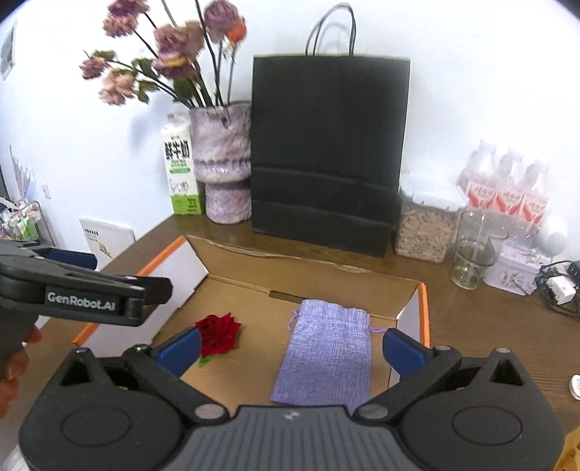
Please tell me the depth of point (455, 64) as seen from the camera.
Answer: About 355 mm.
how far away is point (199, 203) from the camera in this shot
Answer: 601 mm or so.
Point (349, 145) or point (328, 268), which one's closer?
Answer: The closer one is point (328, 268).
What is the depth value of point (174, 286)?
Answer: About 348 mm from the camera.
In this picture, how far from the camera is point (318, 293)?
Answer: Roughly 354 mm from the viewpoint.
